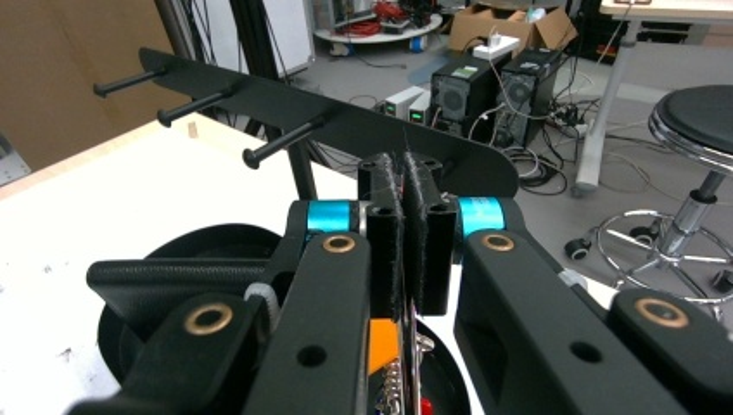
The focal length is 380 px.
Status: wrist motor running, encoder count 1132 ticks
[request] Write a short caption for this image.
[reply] Robot gripper at a cluttered lab table
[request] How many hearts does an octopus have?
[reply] An octopus has three hearts.
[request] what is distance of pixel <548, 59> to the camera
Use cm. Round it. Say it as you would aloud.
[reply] one hundred forty-nine centimetres
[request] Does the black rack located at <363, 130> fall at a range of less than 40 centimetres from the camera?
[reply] yes
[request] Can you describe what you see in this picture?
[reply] My black gripper is closed over a white table with a black rack with pegs and a round black container, while a stool, computers and tangled cables are in the background.
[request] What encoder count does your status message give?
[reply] 1132 ticks
